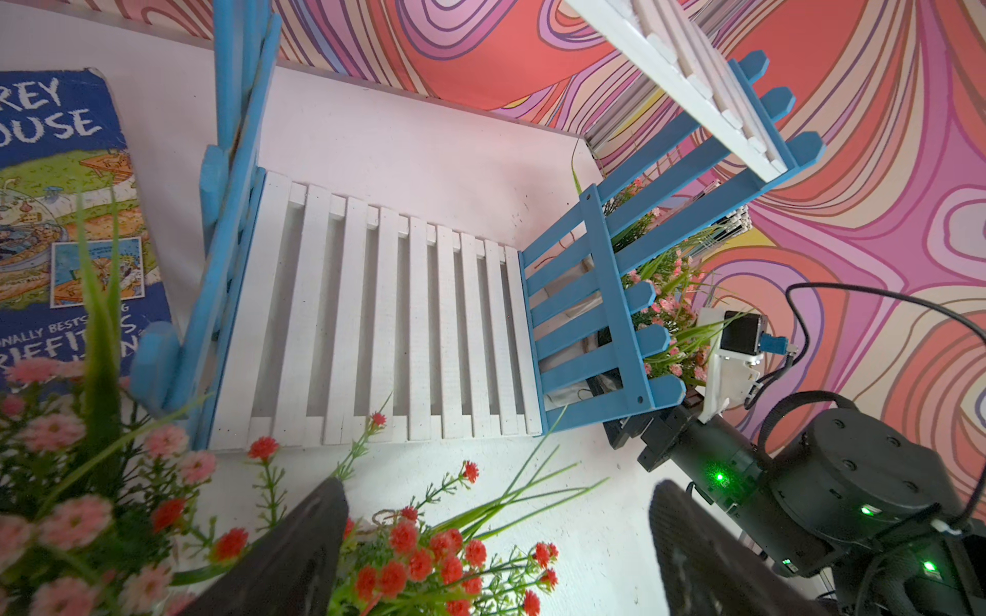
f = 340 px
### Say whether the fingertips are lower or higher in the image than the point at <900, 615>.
higher

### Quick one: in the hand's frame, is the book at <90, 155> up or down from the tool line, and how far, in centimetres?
up 6.8 centimetres

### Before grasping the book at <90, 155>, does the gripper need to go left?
yes

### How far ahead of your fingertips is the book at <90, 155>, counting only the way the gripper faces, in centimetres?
around 17.0 centimetres

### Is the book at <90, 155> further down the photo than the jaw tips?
no

